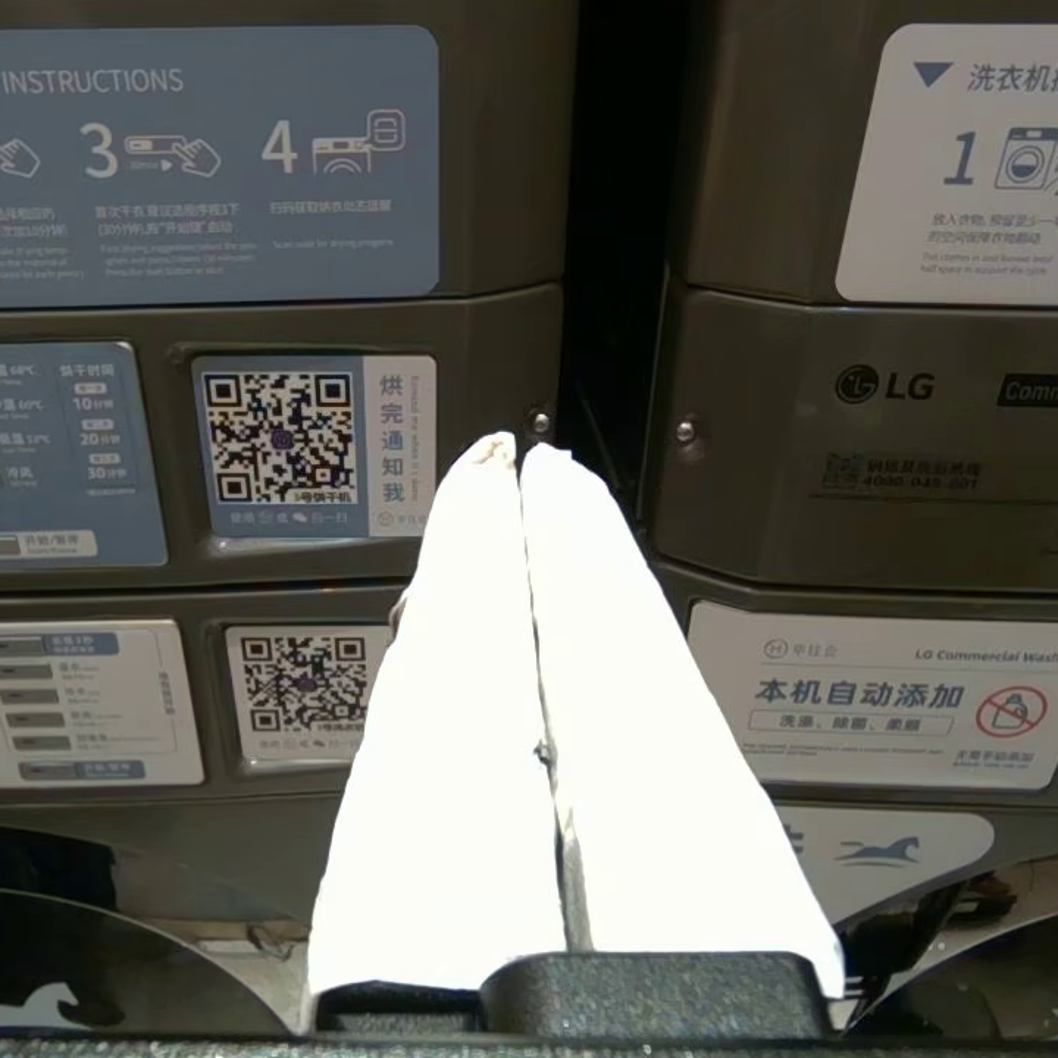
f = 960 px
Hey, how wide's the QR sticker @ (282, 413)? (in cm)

6.3

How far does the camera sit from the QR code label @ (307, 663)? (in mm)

477

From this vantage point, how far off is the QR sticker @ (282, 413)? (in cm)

40.8

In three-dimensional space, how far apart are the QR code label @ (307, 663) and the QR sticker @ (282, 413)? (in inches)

5.3

